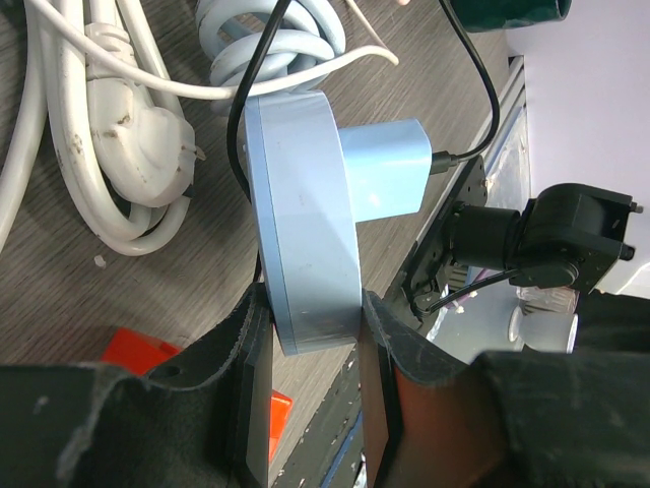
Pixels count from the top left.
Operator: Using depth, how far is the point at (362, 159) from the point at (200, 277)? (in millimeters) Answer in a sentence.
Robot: The vector from the point at (362, 159) to the point at (200, 277) has a length of 97mm.
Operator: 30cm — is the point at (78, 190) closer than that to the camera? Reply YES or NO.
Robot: YES.
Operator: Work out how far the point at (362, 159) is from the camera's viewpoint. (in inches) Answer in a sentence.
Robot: From the lens, the point at (362, 159) is about 6.1in away.
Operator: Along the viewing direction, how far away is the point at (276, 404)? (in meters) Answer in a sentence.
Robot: The distance from the camera to the point at (276, 404) is 0.160m.
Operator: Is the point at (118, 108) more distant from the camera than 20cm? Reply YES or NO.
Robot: NO.
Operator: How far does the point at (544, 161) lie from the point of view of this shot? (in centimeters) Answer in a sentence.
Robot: From the viewpoint of this photo, the point at (544, 161) is 66.7cm away.
